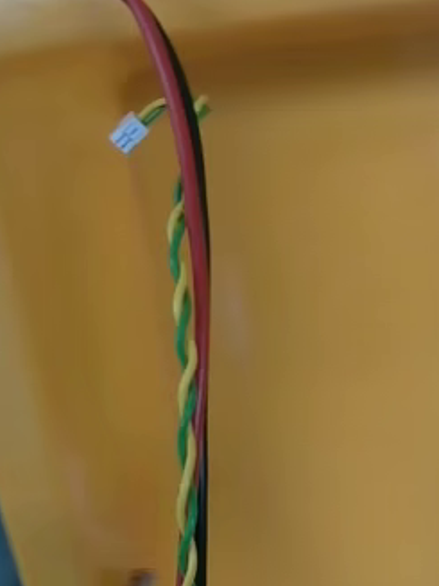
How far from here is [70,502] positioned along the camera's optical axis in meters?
0.14

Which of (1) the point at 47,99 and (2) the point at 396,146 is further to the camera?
(2) the point at 396,146

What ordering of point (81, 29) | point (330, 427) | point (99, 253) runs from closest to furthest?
point (81, 29)
point (99, 253)
point (330, 427)

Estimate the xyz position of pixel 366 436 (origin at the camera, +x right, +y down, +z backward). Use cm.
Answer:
(4.0, 3.9, -19.1)

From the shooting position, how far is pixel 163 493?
19.0 cm

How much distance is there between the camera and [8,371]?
0.426 ft

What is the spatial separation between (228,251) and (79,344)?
0.166ft

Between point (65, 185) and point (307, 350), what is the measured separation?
7.9cm

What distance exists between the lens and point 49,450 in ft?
0.44

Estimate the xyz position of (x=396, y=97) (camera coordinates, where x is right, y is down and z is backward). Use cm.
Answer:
(3.9, -4.3, -16.3)

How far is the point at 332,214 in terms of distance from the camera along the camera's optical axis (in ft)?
0.57

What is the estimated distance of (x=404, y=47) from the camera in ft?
0.52

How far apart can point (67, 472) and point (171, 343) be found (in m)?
0.06

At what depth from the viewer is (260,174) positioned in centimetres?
17.4

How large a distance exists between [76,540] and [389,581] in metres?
0.11

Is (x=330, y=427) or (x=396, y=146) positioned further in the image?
(x=330, y=427)

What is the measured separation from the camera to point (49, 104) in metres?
0.13

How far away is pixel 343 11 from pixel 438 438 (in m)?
0.12

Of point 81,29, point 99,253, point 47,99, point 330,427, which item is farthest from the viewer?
point 330,427

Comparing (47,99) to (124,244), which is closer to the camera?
(47,99)

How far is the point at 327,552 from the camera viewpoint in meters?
0.20

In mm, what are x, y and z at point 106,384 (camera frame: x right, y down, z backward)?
(-26, 21, -159)

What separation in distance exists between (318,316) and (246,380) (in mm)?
27
